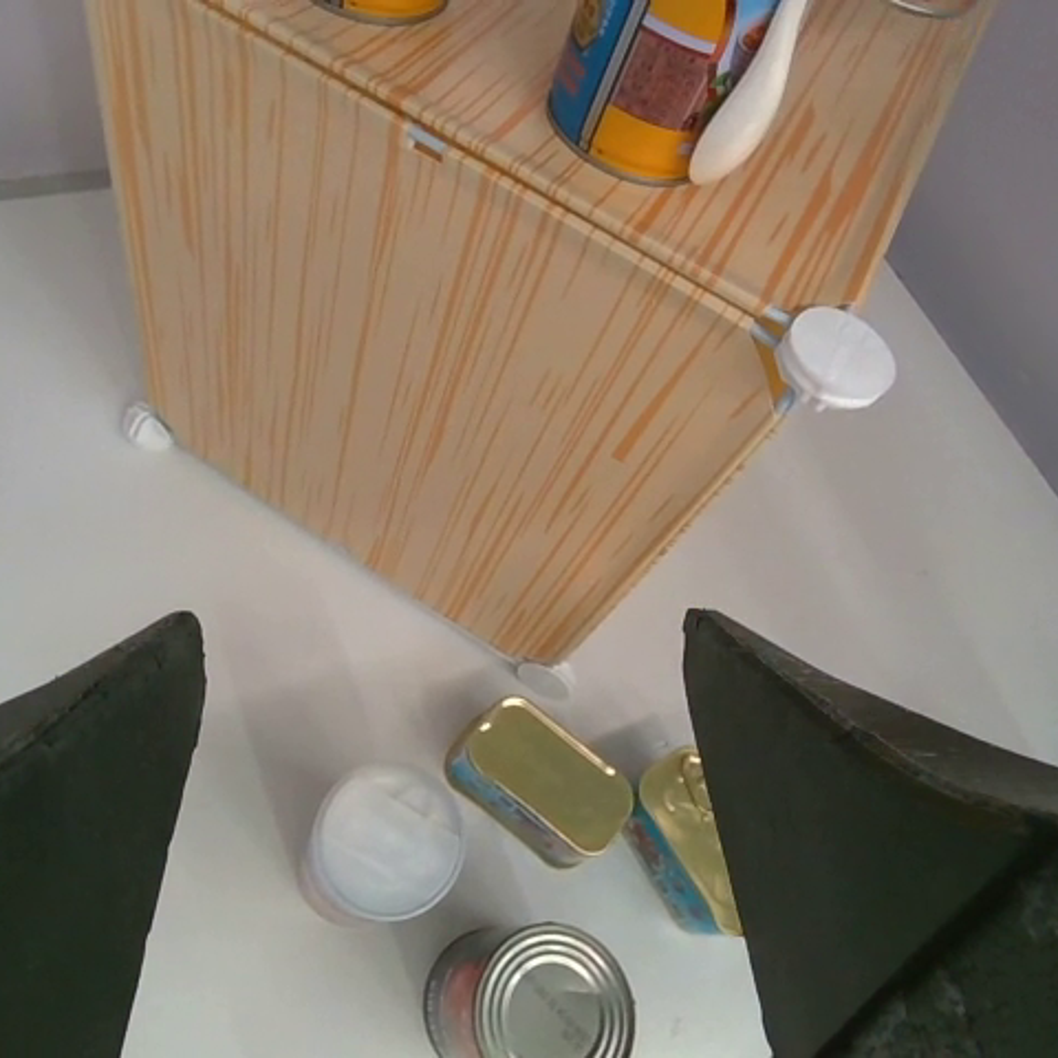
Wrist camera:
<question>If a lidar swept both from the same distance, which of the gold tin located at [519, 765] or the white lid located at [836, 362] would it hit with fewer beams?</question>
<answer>the white lid</answer>
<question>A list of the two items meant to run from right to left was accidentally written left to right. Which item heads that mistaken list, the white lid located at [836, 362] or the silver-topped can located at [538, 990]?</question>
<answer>the silver-topped can</answer>
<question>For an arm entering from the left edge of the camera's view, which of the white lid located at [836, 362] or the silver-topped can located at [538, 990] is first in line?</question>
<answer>the silver-topped can</answer>
